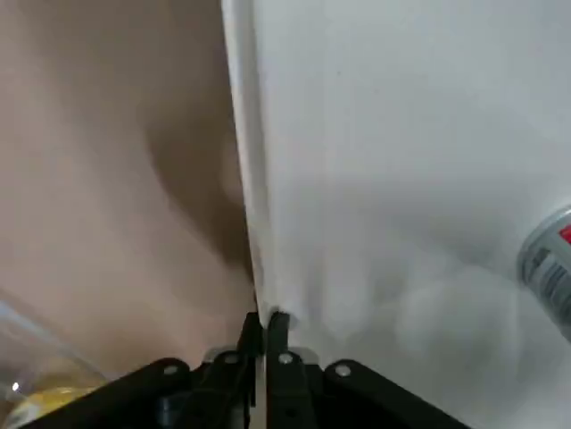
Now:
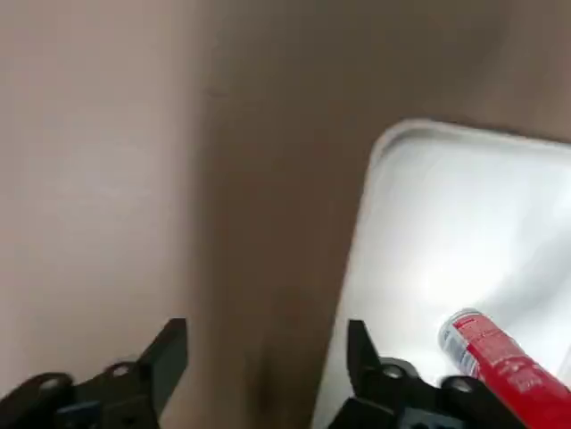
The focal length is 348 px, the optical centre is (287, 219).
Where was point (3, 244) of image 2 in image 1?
[282, 237]
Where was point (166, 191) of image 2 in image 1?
out of view
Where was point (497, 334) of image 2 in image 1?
out of view
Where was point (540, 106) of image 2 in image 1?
out of view
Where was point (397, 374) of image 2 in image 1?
on the gripper
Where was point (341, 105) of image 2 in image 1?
out of view
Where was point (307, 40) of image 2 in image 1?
out of view
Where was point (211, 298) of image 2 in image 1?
out of view
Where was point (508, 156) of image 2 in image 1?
out of view
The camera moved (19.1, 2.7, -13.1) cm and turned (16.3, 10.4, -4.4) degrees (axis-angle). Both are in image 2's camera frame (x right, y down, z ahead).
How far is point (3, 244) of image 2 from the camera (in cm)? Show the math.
Match in image 1: (282, 237)
Lens distortion: small
Corrected for the turn = (282, 237) rotated by (-16.3, -10.4, 4.4) degrees = (210, 339)
Parallax in x = 210 - 3 = 207 px
Pixels from centre = 210 - 287 = -77 px
Depth = (focal length * move right - pixels from centre * move ahead) / parallax = (348 * 19.1 - (-77) * (-13.1)) / 207 = (6646.8 - 1008.7) / 207 = 5638.1 / 207 = 27.2 cm
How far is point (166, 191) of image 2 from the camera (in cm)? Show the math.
Match in image 1: out of view, so can't triangulate
Estimated depth ≈ 26.7 cm
